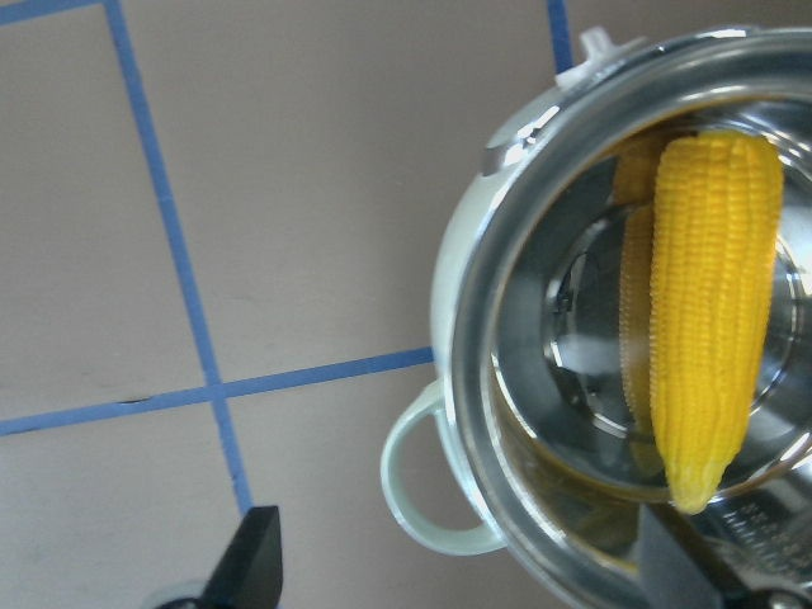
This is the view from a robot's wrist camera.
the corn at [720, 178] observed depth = 24 centimeters
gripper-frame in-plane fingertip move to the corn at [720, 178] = right: 11 centimeters, up: 10 centimeters
